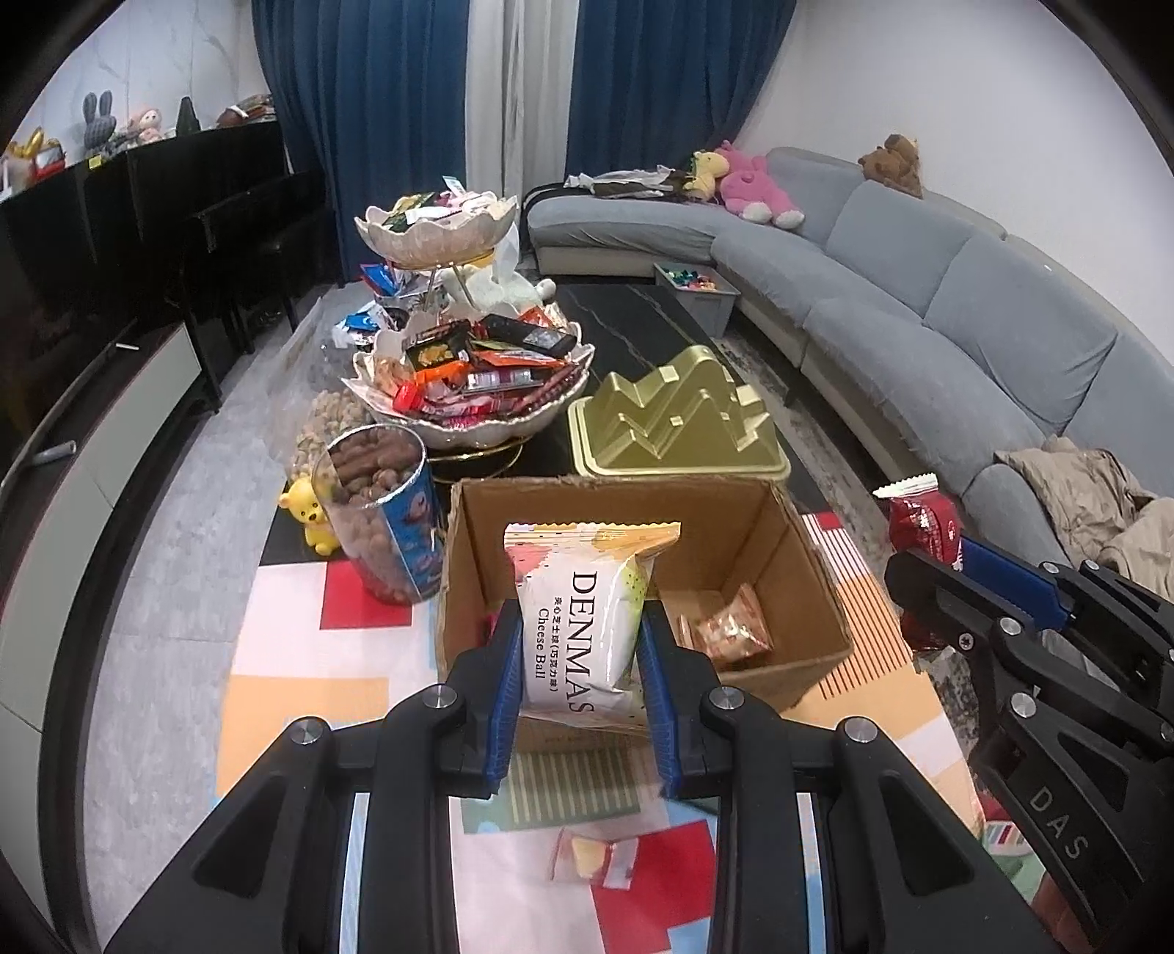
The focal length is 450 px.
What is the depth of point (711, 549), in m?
0.366
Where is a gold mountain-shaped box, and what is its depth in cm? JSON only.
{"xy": [682, 419], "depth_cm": 37.0}
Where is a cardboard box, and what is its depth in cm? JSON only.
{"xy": [739, 525], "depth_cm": 34.7}
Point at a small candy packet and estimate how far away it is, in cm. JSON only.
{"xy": [580, 577], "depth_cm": 10.7}
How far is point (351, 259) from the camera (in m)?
2.002
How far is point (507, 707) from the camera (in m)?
0.083
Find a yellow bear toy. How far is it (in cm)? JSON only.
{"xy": [299, 498], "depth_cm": 38.1}
